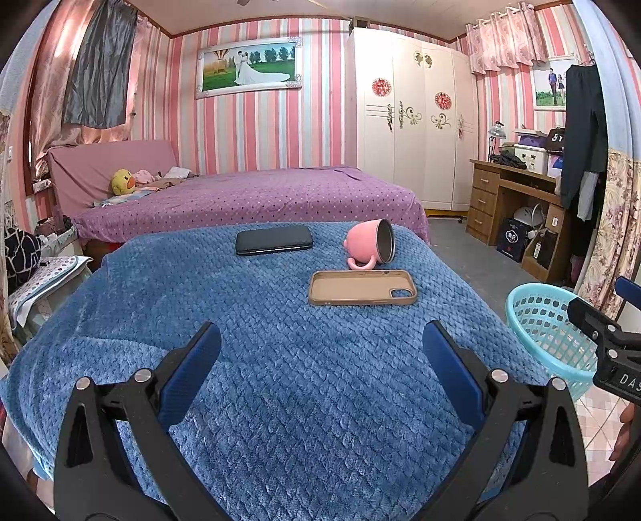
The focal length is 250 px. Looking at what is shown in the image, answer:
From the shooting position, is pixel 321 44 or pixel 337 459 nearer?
pixel 337 459

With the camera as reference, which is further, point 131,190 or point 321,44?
point 321,44

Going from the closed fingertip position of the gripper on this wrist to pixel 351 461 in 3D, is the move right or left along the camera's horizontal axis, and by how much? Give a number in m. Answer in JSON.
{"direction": "right", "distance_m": 0.024}

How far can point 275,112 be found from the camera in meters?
2.616

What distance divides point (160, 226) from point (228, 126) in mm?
2151

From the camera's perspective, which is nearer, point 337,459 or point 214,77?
point 337,459

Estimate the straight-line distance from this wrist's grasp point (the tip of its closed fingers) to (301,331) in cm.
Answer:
15.4

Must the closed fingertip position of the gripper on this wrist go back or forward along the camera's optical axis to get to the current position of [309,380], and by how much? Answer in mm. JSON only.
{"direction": "forward", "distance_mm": 80}

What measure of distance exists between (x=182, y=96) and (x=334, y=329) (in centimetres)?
345.0

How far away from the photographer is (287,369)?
22.3 cm

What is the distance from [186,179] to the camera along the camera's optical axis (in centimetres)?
243.7

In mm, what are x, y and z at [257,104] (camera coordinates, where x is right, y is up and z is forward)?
(-759, 1828, 2549)

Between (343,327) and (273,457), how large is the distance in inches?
6.65

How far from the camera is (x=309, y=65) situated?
2390 mm

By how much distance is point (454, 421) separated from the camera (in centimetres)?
15.5

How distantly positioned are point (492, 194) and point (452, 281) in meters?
1.996

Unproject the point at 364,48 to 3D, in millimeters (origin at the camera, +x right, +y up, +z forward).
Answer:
(460, 2150, 1882)

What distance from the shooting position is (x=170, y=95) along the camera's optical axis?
2291 mm

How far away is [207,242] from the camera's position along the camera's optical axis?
1.646 feet

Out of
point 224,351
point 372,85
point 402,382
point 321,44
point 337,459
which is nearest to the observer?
point 337,459

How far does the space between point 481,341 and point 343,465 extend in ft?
0.677

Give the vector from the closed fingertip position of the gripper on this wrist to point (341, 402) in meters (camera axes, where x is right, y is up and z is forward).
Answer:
(0.018, -0.093, 0.056)

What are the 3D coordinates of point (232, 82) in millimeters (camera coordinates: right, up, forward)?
(-1073, 2125, 2366)

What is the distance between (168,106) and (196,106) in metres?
0.445

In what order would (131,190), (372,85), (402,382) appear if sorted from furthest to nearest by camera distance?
(372,85)
(131,190)
(402,382)

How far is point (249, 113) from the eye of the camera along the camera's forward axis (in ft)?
8.468

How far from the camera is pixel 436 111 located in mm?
2196
